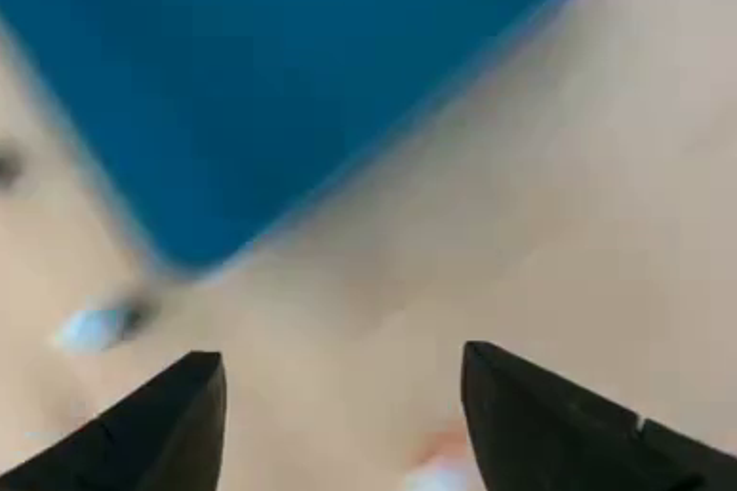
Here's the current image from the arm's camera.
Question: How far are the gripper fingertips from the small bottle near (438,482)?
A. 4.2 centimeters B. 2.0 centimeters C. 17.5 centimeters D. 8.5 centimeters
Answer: C

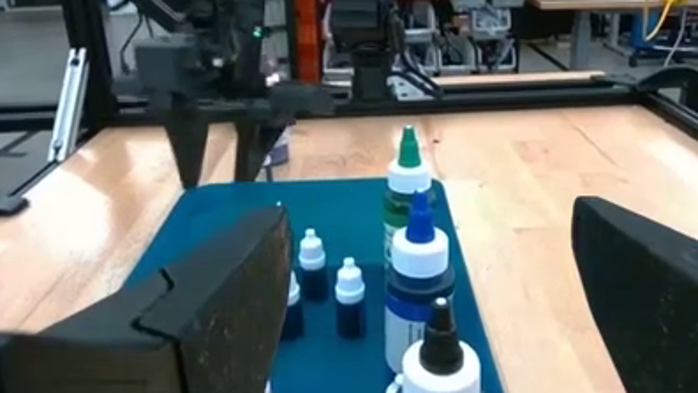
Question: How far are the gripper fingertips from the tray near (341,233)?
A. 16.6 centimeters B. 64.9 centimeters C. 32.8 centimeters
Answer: C

